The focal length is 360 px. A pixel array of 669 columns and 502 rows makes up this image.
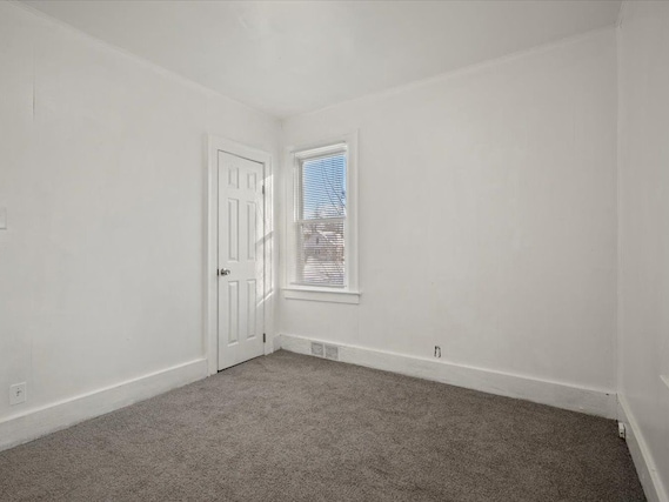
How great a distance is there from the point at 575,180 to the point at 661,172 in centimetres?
118

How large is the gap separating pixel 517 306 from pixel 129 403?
3204 millimetres

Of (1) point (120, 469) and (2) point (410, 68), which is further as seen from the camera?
(2) point (410, 68)

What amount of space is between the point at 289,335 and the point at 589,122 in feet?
11.3

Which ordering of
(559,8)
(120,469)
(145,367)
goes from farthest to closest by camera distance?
(145,367)
(559,8)
(120,469)

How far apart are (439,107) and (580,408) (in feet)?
8.81

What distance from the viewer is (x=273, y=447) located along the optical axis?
2.20m

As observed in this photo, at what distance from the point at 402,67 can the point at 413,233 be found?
148 centimetres

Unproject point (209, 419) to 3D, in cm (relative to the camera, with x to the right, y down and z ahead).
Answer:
(-90, 121, 257)

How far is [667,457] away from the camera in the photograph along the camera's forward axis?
1.56m

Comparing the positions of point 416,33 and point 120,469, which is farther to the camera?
point 416,33

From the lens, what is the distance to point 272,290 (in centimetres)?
428

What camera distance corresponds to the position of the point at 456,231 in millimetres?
3292

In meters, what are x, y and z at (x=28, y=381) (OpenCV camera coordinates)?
(-1.99, 0.85, 2.27)

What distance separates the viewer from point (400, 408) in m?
2.77

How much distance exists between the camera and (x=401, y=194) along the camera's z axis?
359 cm

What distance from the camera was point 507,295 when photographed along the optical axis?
307cm

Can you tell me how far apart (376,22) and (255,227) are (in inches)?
91.2

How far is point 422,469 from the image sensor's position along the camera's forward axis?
2003 mm

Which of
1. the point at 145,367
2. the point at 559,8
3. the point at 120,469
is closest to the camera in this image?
the point at 120,469

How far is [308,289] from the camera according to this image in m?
4.14

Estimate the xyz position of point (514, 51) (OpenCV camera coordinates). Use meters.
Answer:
(1.44, -1.60, 2.98)

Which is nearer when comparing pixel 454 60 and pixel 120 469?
pixel 120 469
